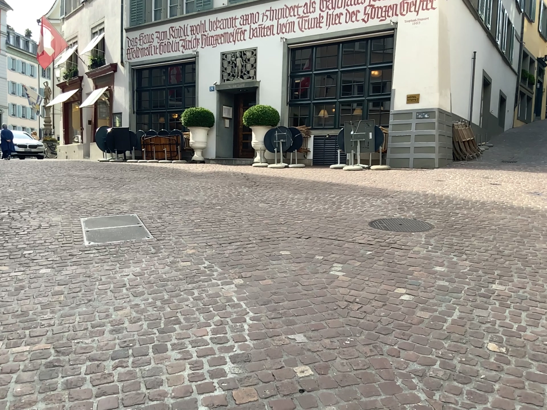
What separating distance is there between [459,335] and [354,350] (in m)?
0.66

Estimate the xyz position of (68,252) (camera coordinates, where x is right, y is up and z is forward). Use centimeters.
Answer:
(-191, -45, 433)

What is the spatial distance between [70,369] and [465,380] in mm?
1963

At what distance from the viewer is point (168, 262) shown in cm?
402

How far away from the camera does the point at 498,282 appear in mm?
3482

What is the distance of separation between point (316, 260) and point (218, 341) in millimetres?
1670

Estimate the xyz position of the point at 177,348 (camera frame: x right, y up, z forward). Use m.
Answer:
(-0.51, -0.79, 2.52)

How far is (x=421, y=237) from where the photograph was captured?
4812mm

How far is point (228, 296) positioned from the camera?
3244 mm

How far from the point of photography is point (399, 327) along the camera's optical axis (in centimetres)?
280

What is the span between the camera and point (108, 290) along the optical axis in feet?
11.0

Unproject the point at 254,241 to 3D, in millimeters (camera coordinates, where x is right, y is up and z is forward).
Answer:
(-154, -378, 4770)

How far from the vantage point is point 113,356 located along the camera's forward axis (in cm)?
243

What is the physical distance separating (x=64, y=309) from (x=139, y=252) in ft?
4.55

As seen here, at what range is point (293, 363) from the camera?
239 centimetres

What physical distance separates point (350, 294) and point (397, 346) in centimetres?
76

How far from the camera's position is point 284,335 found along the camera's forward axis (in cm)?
269
